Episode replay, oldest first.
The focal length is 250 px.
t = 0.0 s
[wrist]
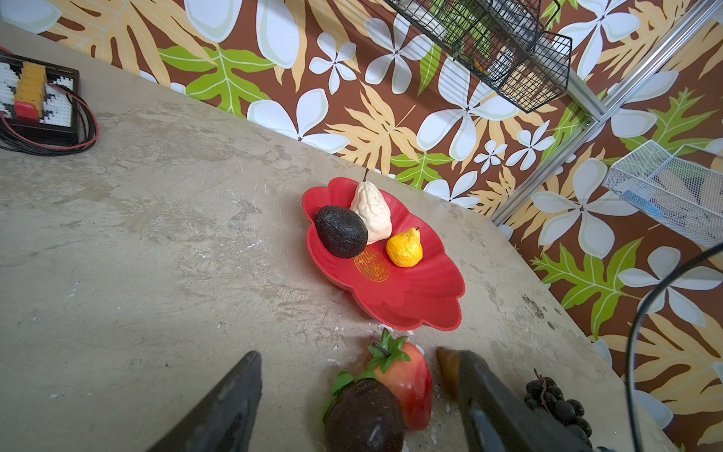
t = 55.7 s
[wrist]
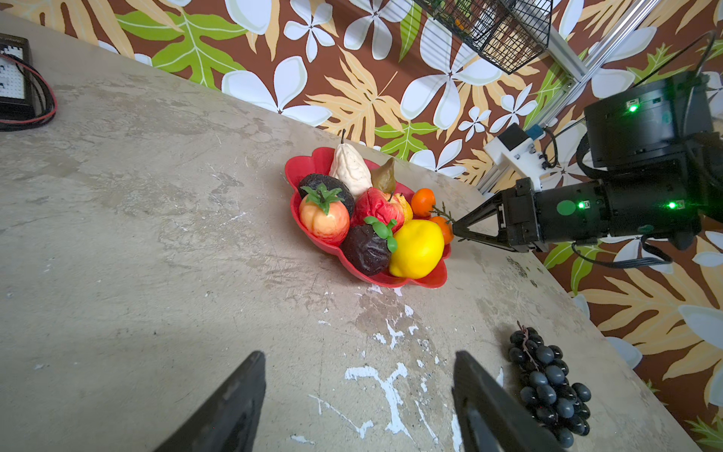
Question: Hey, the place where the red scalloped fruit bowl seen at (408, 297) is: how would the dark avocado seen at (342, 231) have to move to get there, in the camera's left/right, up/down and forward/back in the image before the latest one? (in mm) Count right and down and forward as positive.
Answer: 91, 90, 47

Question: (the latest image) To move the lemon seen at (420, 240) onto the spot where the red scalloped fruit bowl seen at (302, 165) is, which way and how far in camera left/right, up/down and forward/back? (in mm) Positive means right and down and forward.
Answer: -151, -93, 37

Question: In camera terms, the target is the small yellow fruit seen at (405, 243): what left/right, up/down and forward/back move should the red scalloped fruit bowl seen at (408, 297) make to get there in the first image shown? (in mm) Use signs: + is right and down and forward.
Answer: -1, -71, 18

